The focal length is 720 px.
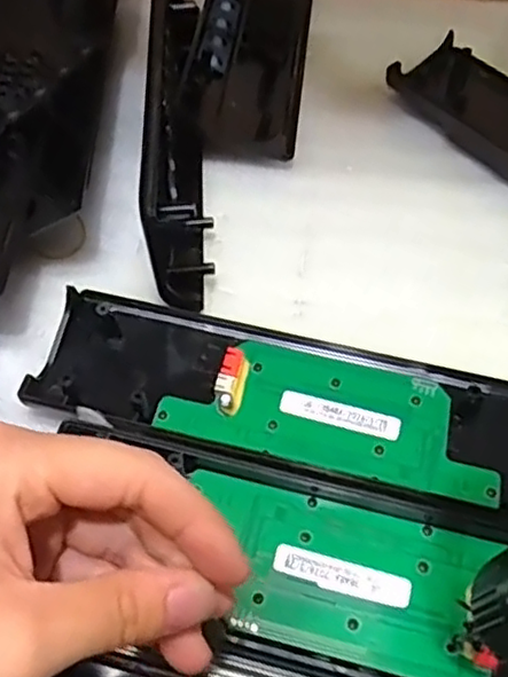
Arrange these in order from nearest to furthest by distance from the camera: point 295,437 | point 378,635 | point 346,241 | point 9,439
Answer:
point 9,439 → point 378,635 → point 295,437 → point 346,241

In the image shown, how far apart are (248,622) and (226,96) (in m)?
0.286

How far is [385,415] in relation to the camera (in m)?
0.298

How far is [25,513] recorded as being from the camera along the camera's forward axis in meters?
0.185

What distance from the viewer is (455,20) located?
0.486 m

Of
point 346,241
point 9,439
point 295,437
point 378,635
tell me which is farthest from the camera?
point 346,241

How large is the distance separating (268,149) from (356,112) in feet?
0.218

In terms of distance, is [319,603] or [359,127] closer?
[319,603]

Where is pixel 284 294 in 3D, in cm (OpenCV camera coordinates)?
(1.5, -2.1, 34.3)

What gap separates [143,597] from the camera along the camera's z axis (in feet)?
0.643

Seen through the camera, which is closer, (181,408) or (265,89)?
(181,408)

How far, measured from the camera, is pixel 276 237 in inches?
14.31

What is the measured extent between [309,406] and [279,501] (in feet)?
0.143

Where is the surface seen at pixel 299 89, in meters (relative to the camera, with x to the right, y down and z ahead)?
(0.027, -0.148, 0.426)

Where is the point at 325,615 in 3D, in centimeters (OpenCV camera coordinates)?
(2.5, 9.8, 25.3)

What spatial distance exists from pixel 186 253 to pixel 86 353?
71mm

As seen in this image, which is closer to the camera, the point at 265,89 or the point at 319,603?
the point at 319,603

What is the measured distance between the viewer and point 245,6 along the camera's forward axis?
0.462 metres

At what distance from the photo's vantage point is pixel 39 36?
0.374 metres

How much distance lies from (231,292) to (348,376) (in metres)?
0.072

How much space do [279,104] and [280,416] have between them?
0.204 m

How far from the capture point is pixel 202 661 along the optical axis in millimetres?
209

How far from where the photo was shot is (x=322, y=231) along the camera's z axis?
0.369 metres
